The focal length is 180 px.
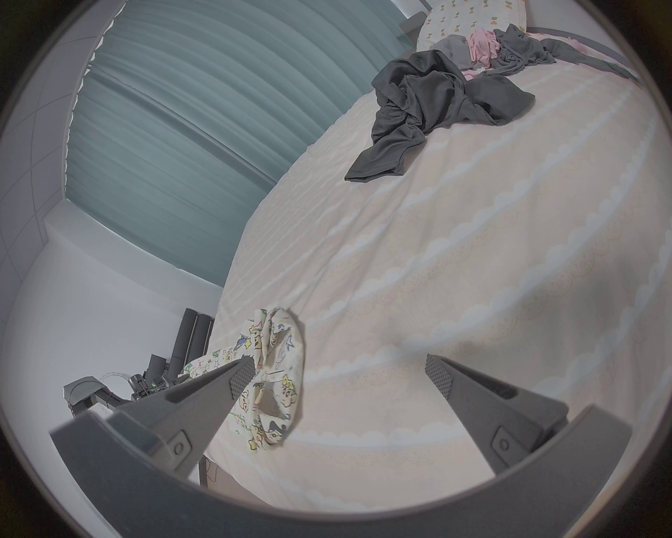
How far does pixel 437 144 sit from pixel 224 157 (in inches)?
61.84

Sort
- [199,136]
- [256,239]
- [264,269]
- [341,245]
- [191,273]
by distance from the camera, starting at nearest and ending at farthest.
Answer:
[341,245] < [264,269] < [256,239] < [199,136] < [191,273]

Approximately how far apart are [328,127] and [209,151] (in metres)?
0.955

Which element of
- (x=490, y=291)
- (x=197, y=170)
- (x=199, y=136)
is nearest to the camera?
(x=490, y=291)

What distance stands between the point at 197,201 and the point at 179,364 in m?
1.650

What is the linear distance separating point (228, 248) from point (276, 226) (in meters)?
1.556

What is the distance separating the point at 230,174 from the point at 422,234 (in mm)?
1647

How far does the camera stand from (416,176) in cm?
22.9

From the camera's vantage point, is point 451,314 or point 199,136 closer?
point 451,314

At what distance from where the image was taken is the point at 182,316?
170.7 centimetres

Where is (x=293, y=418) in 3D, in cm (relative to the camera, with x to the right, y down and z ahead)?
(-5.5, 19.7, 19.6)

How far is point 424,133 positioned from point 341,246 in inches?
10.07

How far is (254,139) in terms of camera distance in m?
1.117

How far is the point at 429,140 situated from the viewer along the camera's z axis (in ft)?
0.792

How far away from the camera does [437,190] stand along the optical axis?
19.5 cm

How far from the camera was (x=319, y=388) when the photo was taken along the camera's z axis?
19.6 centimetres

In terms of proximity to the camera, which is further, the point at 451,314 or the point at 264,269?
the point at 264,269

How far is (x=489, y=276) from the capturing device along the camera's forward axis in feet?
0.406

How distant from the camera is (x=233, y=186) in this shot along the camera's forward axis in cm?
135.6

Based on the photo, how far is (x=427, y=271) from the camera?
0.168m

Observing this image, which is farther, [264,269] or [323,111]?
[323,111]

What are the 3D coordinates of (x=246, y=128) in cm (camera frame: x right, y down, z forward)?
(-65.6, -104.2, 103.8)

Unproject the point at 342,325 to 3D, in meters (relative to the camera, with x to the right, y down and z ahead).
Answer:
(0.008, 0.068, 0.216)
